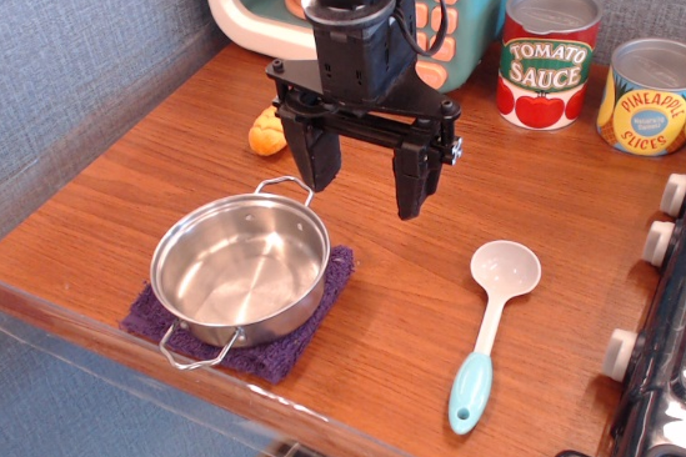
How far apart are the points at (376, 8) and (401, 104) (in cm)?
4.6
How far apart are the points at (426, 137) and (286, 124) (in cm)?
7.5
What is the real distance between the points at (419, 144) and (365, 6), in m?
0.066
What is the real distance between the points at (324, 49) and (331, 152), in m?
0.080
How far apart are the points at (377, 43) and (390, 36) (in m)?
0.011
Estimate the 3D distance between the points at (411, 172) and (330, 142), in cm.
6.5
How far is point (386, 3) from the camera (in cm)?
31.6
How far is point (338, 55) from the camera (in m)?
0.333
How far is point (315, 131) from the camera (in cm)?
38.5
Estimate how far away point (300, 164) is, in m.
0.394
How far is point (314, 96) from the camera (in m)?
0.381
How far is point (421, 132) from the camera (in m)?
0.347
